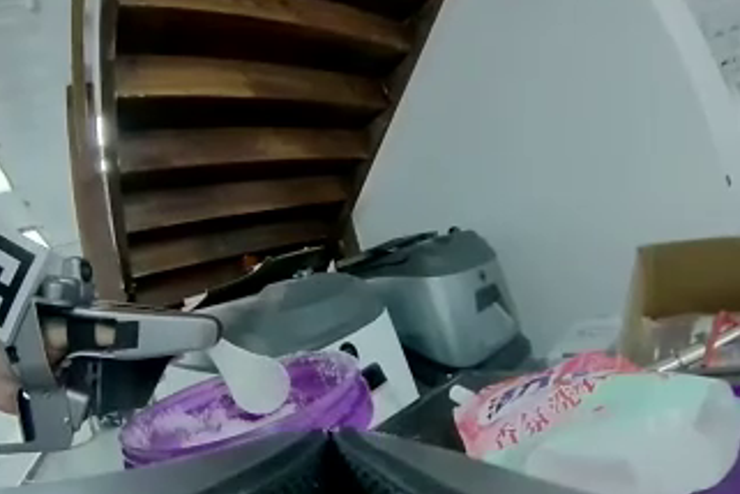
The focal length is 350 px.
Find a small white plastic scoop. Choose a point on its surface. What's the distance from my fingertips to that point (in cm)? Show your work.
Where the fingertips would meet: pixel (320, 423), depth: about 10.7 cm
Small white plastic scoop: pixel (243, 377), depth: about 26.2 cm
Forward = object depth - fingertip depth = 26.2 - 10.7 = 15.5 cm
Right of the fingertips: about -7.2 cm
Down from the fingertips: about 4.0 cm
Distance = sqrt(forward^2 + right^2 + down^2) = sqrt(15.5^2 + (-7.2)^2 + 4.0^2) = 17.6 cm
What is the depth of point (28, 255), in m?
0.174
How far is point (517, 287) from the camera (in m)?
1.282
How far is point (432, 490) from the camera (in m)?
0.064
